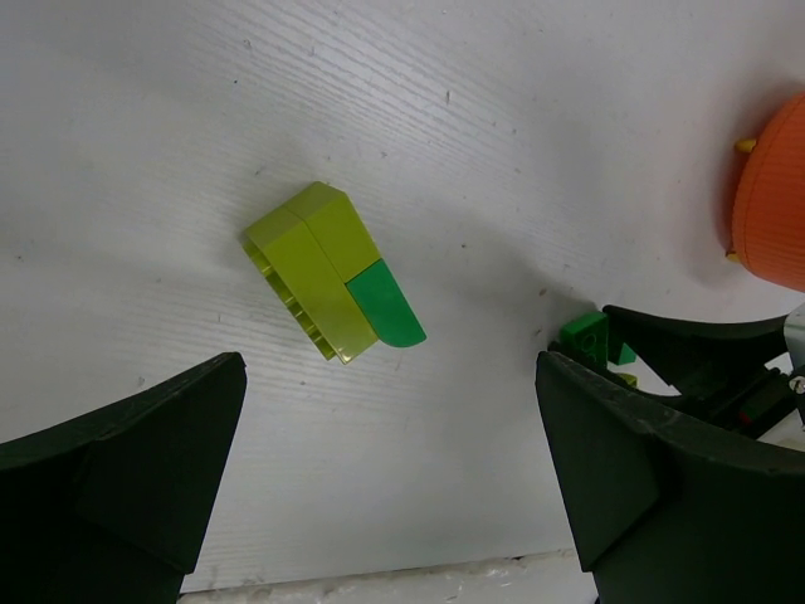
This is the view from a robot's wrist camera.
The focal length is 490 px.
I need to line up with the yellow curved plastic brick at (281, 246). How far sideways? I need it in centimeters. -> 4.0 centimeters to the left.
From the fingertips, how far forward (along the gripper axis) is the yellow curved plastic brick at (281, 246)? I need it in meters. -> 0.050 meters.
